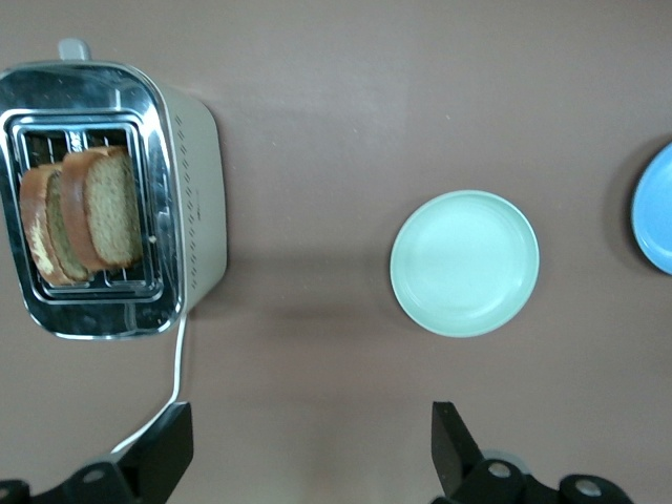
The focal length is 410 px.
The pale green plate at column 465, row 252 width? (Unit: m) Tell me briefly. About 0.200 meters across.
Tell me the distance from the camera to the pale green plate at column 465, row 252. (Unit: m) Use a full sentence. The pale green plate at column 465, row 252 sits about 0.553 meters away.
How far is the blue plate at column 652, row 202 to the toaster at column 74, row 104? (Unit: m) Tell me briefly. Around 0.674 meters, point to point.
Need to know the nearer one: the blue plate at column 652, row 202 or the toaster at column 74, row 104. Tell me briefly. Looks like the toaster.
